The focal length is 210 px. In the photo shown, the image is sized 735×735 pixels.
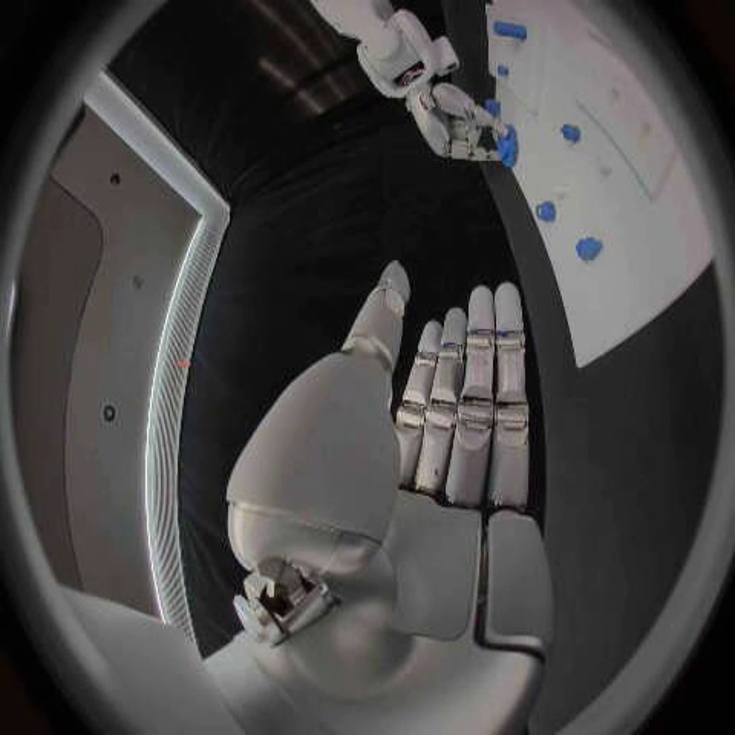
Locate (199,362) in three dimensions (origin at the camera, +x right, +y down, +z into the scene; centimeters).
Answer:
(-104.8, -3.0, 102.5)

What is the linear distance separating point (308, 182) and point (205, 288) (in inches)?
37.17

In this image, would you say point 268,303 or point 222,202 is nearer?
point 268,303

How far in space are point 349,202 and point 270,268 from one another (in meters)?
0.505

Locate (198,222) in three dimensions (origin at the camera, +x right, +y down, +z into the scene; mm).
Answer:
(-1351, -911, 1144)

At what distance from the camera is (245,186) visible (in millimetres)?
1383

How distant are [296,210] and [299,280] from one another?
19.41 inches

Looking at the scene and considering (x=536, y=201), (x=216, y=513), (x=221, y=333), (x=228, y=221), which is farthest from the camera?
(x=228, y=221)

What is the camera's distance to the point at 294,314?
2.811 ft

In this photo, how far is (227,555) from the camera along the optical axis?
660mm

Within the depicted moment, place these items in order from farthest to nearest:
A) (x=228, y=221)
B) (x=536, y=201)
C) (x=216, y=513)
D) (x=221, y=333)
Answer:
(x=228, y=221), (x=221, y=333), (x=216, y=513), (x=536, y=201)

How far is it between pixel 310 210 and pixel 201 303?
93.1 cm

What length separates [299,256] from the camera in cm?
95.2

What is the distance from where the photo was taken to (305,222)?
1.015m

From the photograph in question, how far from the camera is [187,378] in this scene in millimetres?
1041

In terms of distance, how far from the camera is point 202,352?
103.4 cm

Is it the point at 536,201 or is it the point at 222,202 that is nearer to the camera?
the point at 536,201

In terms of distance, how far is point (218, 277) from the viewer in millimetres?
1192

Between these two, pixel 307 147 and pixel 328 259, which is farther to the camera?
pixel 307 147

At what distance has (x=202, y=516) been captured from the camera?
2.463ft

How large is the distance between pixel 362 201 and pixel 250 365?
0.834 metres

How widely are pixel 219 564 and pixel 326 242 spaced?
1343 millimetres

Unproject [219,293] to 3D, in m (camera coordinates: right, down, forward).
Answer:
(-0.995, -0.395, 1.129)
